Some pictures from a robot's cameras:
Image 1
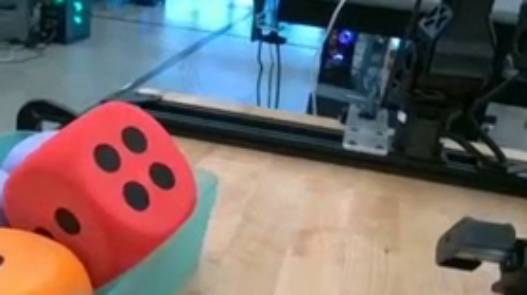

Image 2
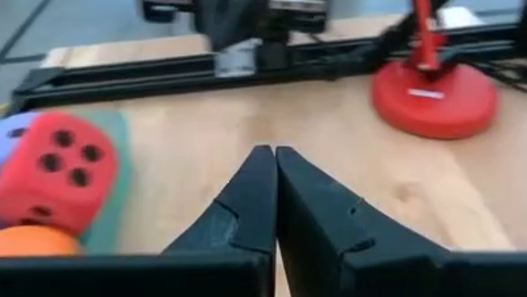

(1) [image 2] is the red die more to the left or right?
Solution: left
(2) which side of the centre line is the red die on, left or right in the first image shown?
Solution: left
